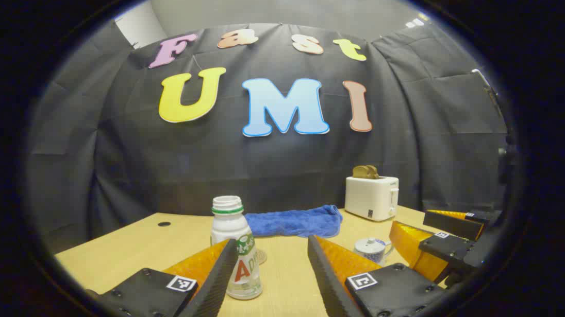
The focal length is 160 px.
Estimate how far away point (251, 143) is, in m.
0.661
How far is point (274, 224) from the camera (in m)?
0.501
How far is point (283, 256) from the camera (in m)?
0.349
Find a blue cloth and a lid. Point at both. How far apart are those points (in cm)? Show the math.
Blue cloth: at (316, 222), depth ≈ 50.9 cm
Lid: at (227, 204), depth ≈ 19.8 cm
Gap in the image plane ≈ 26.3 cm
Depth gap = 50.9 - 19.8 = 31.1 cm
Straight-line distance = √(gap in the image plane² + depth gap²) = √(26.3² + 31.1²) = 40.7 cm
